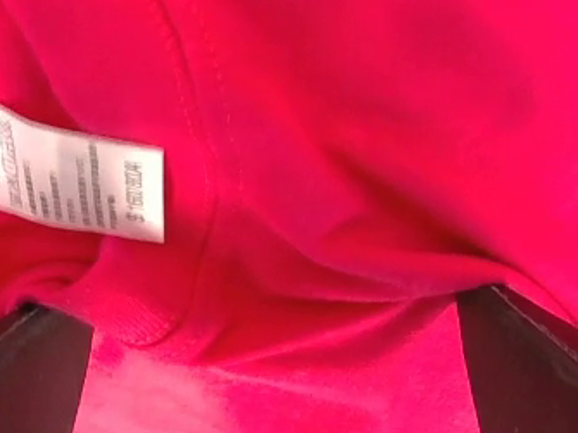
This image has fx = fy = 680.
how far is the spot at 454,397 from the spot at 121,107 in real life 10.6cm.
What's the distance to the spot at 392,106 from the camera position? 11.6cm.
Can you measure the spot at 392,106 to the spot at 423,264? 3.3cm.
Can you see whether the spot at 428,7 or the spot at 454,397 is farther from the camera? The spot at 454,397.
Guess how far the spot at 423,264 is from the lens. 13.0cm.
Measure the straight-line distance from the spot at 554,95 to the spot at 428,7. 2.8cm.
